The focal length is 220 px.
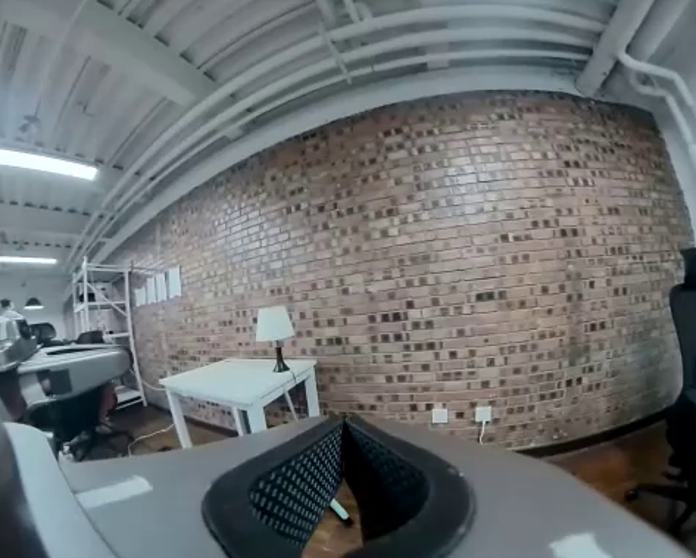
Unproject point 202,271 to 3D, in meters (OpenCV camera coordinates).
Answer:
(-1.254, -0.087, 1.716)

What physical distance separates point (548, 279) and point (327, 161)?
4.961 ft

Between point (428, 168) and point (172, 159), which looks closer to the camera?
point (428, 168)

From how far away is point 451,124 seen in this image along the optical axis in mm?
1193

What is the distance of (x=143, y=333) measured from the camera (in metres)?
2.039

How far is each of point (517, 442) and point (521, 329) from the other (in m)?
0.701

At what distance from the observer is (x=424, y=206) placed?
121.0 centimetres

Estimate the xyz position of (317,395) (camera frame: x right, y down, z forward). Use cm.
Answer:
(-19.4, 72.4, 126.0)

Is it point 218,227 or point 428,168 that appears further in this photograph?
point 218,227

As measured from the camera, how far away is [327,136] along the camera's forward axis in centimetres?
144.2

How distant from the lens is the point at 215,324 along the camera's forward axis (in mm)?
1629

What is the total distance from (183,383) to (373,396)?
1112 mm

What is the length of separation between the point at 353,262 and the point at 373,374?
67.4cm

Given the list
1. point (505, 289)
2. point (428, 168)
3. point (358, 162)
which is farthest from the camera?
point (358, 162)

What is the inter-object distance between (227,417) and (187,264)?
4.670 ft

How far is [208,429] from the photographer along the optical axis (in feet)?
5.196

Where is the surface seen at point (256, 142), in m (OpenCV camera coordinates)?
(-0.740, -1.144, 1.632)

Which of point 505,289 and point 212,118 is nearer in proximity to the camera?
point 505,289

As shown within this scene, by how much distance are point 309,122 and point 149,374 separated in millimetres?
3164

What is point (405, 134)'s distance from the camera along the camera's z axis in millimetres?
1277

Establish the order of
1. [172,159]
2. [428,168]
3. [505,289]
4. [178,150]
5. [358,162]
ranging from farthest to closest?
[172,159], [178,150], [358,162], [428,168], [505,289]

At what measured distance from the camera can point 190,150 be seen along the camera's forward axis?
63.02 inches

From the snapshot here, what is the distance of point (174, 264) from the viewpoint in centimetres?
186.6
